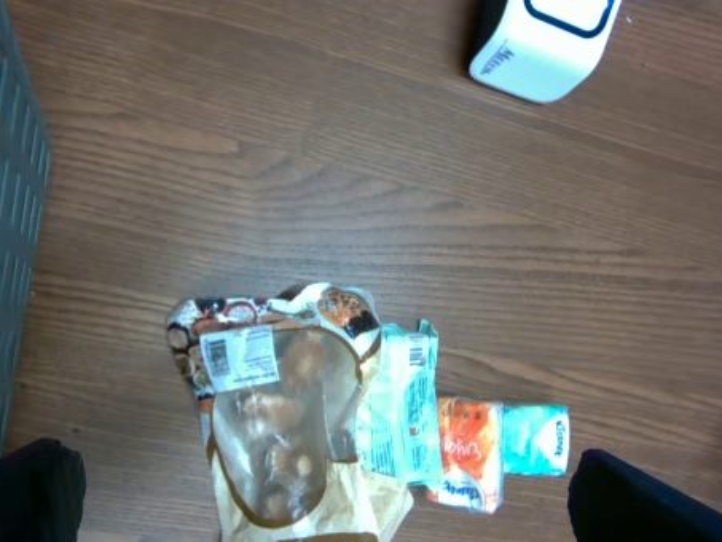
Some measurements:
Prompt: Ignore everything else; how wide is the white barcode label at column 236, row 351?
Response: 1.9 in

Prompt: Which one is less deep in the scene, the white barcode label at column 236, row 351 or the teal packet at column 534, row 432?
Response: The white barcode label

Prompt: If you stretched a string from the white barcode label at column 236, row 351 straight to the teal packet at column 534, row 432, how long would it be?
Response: 9.4 in

